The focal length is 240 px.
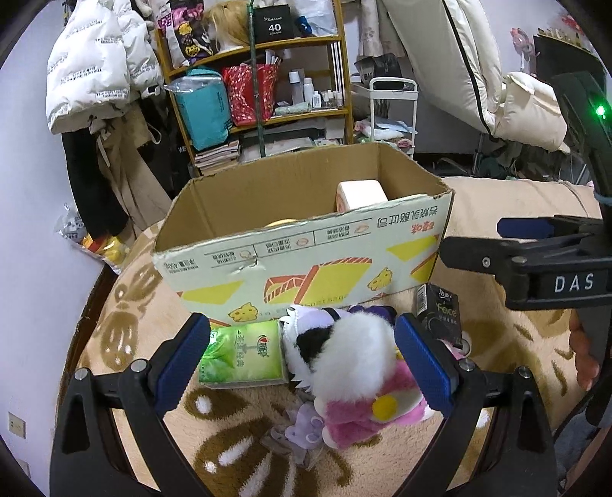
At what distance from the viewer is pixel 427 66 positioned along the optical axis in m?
0.631

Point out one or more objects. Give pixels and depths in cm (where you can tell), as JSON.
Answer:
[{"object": "pink plush", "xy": [356, 367], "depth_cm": 11.2}, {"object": "rug", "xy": [497, 356]}, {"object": "black pack", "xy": [440, 315], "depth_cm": 18.3}, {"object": "green pack", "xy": [245, 354], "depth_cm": 17.2}, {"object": "box", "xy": [306, 264], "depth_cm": 17.6}]

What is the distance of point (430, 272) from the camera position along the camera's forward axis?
0.721ft

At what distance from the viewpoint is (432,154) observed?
48.93 inches

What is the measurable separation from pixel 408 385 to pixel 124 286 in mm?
410

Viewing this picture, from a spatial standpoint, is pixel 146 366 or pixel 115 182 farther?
pixel 115 182

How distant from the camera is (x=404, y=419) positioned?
13.0cm

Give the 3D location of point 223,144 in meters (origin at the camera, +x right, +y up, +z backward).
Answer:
(-0.324, 0.429, -0.859)

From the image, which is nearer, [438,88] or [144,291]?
[144,291]

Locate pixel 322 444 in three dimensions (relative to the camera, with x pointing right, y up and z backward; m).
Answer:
(0.016, -0.157, -0.141)

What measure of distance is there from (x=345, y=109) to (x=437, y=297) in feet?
2.909

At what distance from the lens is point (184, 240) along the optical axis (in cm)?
21.4

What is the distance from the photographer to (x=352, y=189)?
10.52 inches

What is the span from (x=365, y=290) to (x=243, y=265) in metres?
0.115

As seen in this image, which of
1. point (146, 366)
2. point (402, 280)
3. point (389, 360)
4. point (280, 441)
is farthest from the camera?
point (402, 280)

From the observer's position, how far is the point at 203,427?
0.153 m

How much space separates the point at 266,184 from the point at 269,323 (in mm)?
166

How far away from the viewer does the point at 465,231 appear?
0.939 ft
